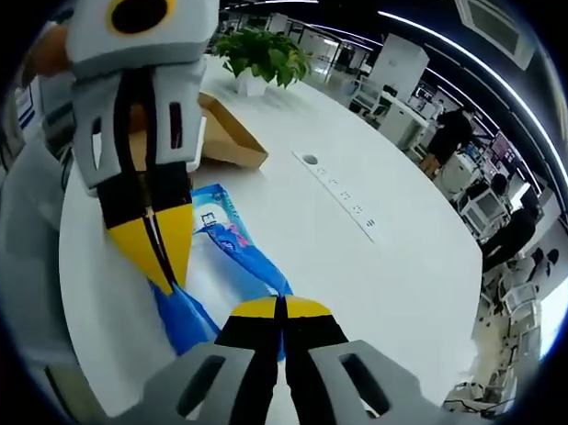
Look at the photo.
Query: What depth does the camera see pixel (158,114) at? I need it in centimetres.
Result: Approx. 7.4 centimeters.
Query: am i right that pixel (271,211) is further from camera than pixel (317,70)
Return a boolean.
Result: False
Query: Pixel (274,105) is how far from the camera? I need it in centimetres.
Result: Approx. 65.5 centimeters.
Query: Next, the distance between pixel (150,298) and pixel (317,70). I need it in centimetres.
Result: Approx. 610.3 centimeters.
